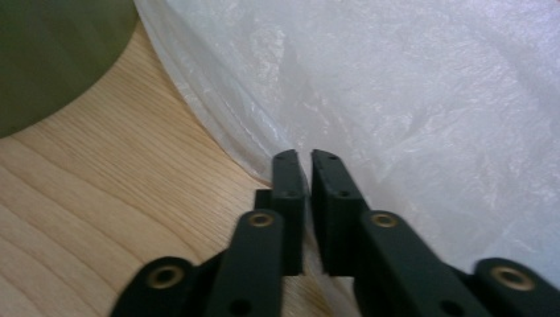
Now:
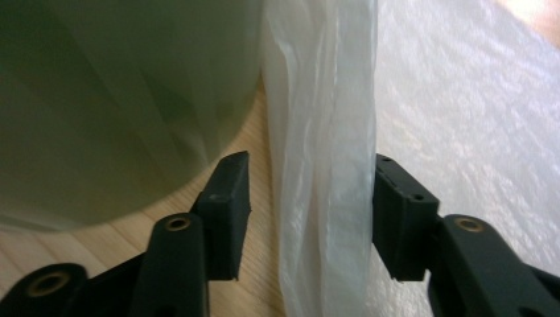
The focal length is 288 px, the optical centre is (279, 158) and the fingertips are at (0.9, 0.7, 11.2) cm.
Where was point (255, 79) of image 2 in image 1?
[130, 4]
